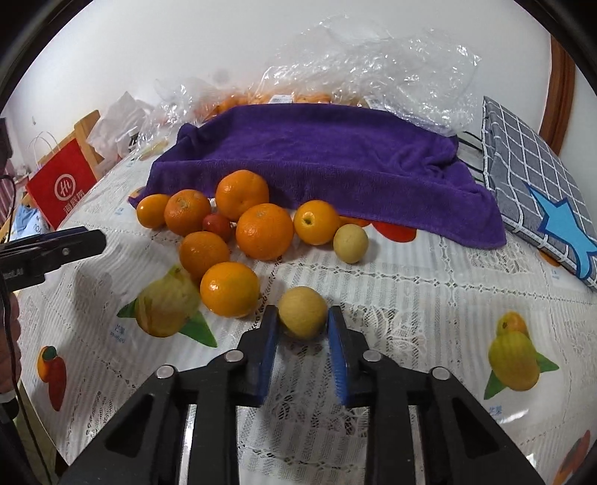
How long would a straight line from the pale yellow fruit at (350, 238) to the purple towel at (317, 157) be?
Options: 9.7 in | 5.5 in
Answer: 5.5 in
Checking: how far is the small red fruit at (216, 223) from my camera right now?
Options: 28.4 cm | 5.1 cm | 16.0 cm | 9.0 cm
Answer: 16.0 cm
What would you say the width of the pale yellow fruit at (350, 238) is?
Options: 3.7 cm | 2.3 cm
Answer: 2.3 cm
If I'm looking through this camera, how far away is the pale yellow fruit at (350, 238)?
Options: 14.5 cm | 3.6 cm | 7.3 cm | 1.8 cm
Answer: 14.5 cm
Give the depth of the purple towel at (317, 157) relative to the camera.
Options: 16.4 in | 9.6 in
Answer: 9.6 in
